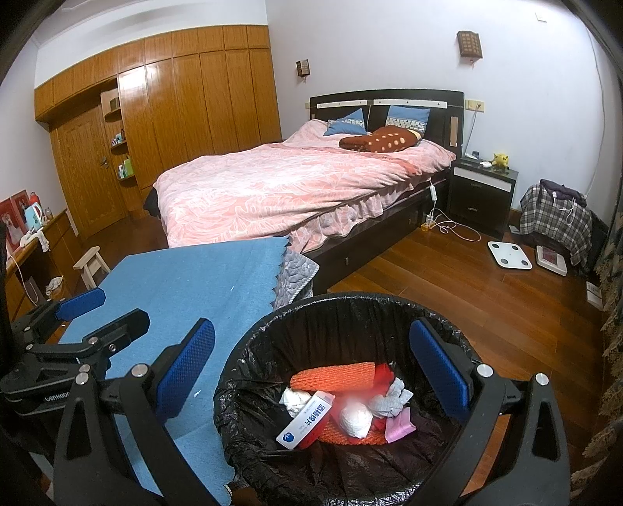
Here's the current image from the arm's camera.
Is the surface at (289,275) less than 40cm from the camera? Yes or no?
no
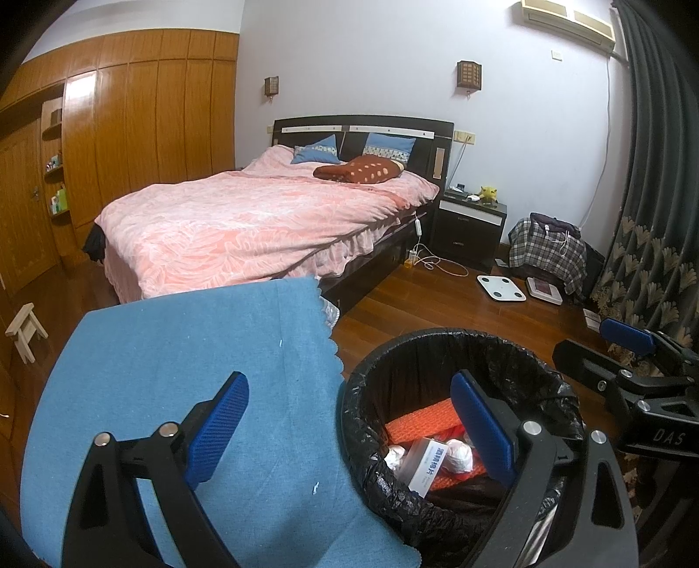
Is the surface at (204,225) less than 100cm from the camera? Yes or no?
yes
